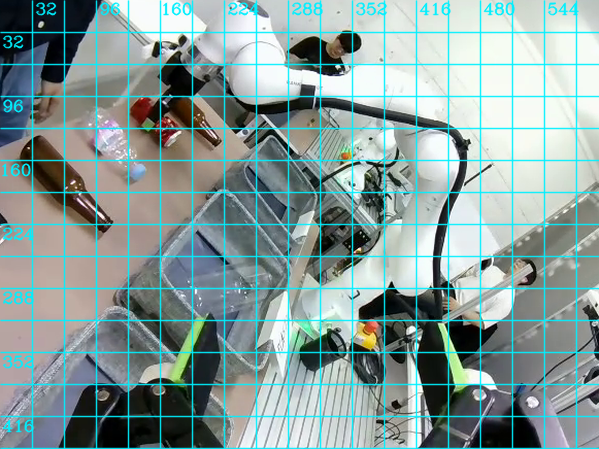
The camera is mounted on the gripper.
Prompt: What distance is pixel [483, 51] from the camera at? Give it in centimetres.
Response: about 274.8 centimeters

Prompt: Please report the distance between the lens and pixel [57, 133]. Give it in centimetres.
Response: about 56.1 centimeters

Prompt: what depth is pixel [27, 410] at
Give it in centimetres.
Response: about 25.4 centimeters

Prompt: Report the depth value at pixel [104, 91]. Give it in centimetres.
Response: about 190.8 centimeters

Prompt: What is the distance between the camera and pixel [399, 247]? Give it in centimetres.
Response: about 88.2 centimeters

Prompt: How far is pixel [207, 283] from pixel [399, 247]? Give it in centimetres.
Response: about 48.4 centimeters

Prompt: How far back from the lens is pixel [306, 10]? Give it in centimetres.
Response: about 297.1 centimeters

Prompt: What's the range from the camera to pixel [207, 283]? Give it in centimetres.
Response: about 61.2 centimeters

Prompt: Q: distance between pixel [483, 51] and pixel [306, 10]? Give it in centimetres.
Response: about 160.7 centimeters

